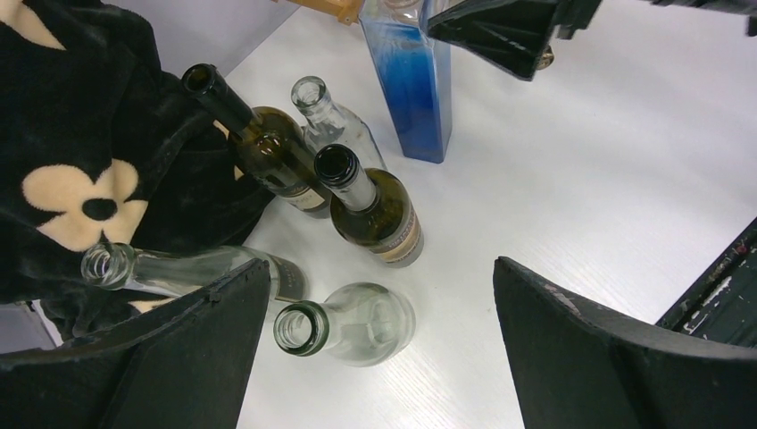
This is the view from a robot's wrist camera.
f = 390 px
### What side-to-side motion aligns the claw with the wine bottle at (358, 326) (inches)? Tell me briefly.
Roughly 0.7 inches left for the wine bottle at (358, 326).

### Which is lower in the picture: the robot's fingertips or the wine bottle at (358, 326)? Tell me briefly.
In the picture, the wine bottle at (358, 326) appears lower than the robot's fingertips.

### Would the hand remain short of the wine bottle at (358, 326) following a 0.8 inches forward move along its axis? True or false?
True

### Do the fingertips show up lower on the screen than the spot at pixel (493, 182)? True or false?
True.

